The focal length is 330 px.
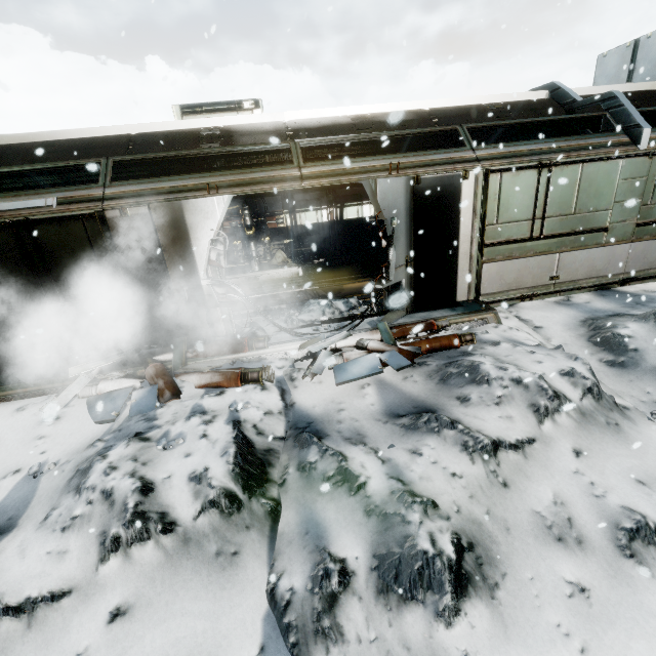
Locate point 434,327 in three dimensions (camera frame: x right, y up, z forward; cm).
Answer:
(207, 1, 640)

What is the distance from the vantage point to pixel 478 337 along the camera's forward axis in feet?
19.8

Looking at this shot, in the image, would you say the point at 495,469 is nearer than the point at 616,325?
Yes

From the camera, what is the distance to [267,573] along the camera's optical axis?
10.3 ft

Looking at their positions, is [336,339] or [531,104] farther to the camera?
[531,104]

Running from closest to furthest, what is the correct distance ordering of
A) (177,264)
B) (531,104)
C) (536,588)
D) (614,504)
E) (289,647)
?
(289,647)
(536,588)
(614,504)
(177,264)
(531,104)

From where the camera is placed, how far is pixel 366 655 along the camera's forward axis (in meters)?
2.67

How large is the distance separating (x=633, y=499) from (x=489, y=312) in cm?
399

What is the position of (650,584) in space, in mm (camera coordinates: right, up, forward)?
(2906, -2315, 2957)

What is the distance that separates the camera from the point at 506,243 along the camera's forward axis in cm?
695

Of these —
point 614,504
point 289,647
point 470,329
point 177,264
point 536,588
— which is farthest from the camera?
point 470,329

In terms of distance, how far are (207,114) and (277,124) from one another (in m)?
3.69

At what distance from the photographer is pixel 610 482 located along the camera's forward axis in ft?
11.7

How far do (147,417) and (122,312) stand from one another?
2507 mm

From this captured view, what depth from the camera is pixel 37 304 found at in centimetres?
595

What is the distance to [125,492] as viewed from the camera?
3.22 metres

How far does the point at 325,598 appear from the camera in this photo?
280cm

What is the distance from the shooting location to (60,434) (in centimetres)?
487

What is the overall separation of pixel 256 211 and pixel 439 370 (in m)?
11.3

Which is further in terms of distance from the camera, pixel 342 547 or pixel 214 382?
pixel 214 382

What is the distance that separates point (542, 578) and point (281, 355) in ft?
15.3

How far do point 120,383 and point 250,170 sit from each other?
4.51 m

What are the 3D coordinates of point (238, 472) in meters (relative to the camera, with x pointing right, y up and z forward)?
(-0.96, -1.54, 3.51)
